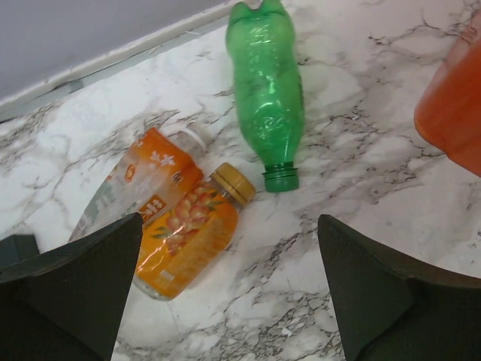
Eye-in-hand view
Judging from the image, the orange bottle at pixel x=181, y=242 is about 115 mm long.
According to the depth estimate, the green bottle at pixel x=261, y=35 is 233 mm from the camera.
